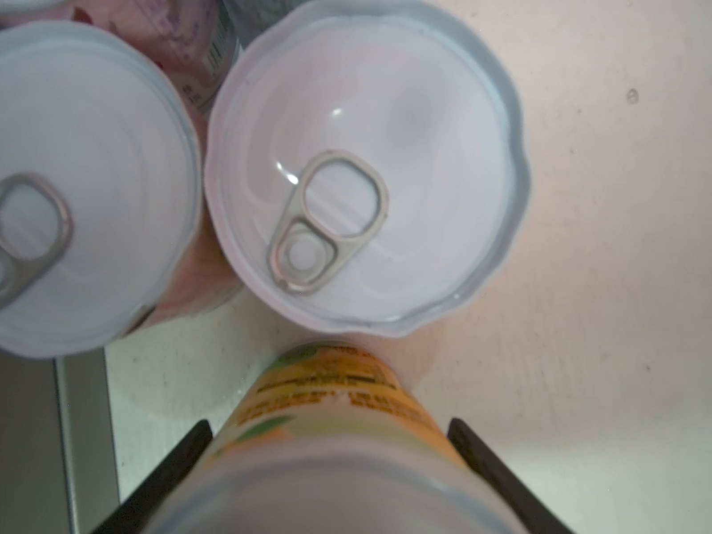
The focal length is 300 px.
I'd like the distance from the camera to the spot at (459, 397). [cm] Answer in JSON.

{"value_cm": 13.2}

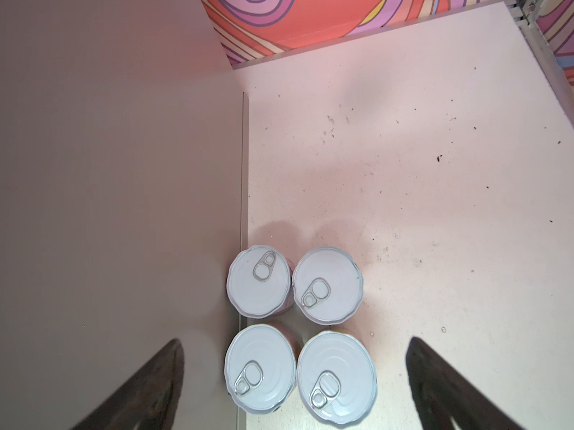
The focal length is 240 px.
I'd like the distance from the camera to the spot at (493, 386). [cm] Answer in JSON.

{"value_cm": 24.4}

